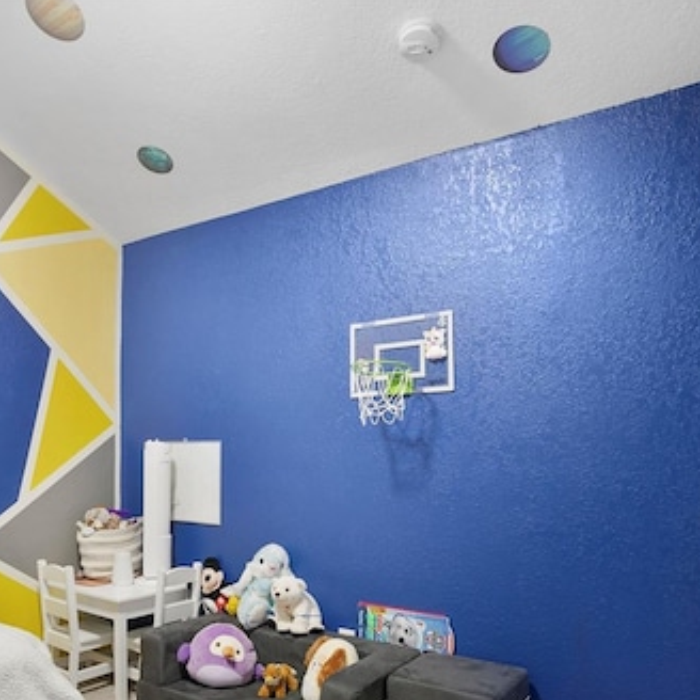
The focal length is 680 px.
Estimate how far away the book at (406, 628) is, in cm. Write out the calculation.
Edge pixels: (357, 620), (454, 636)
Physical span ~ 40.5 cm
Span in the image = sqrt((454 - 357)**2 + (636 - 620)**2) = 98 px
Depth = focal length * physical span / span in the image = 680 * 40.5 / 98 = 281.0 cm
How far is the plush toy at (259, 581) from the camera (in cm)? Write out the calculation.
Edge pixels: (279, 544), (243, 628)
Physical span ~ 42.0 cm
Span in the image = sqrt((279 - 243)**2 + (628 - 544)**2) = 91 px
Depth = focal length * physical span / span in the image = 680 * 42.0 / 91 = 313.8 cm
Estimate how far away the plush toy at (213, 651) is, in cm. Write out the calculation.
Edge pixels: (176, 655), (257, 655)
Physical span ~ 34.3 cm
Span in the image = 257 - 176 = 81 px
Depth = focal length * physical span / span in the image = 680 * 34.3 / 81 = 288.0 cm
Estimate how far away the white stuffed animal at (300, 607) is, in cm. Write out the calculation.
Edge pixels: (293, 574), (294, 635)
Physical span ~ 26.7 cm
Span in the image = sqrt((294 - 293)**2 + (635 - 574)**2) = 61 px
Depth = focal length * physical span / span in the image = 680 * 26.7 / 61 = 297.6 cm
